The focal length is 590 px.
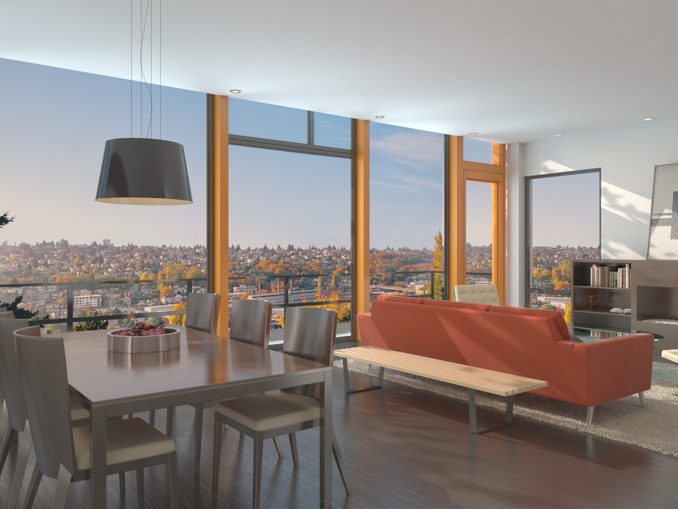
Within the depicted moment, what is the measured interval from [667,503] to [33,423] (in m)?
3.07

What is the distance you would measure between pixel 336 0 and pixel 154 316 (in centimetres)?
411

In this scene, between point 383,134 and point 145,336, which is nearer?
point 145,336

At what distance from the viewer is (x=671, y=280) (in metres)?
7.60

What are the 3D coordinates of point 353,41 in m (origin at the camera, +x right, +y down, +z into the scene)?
(0.13, -1.84, 5.19)

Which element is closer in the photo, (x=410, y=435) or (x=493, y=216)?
(x=410, y=435)

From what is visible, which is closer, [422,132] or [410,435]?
[410,435]

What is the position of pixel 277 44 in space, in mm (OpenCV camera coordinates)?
(-548, -1836, 5256)

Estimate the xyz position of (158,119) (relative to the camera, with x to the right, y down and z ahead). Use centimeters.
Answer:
(-207, -149, 675)

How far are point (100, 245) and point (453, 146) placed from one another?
572cm

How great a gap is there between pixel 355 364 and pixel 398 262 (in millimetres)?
2806

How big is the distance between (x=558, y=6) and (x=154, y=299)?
502 cm

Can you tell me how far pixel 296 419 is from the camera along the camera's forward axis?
2.99 m

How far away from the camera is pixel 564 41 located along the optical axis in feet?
17.0

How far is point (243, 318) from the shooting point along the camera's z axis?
159 inches

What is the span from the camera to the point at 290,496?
3.12m

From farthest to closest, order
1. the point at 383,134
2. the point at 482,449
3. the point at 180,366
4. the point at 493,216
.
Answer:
the point at 493,216
the point at 383,134
the point at 482,449
the point at 180,366

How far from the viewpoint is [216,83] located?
21.4ft

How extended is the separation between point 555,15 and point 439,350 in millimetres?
2933

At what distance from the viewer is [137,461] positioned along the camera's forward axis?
8.14 feet

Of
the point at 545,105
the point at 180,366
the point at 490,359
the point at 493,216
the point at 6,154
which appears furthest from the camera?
the point at 493,216

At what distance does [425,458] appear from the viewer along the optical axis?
367 centimetres

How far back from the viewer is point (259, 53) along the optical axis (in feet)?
18.1
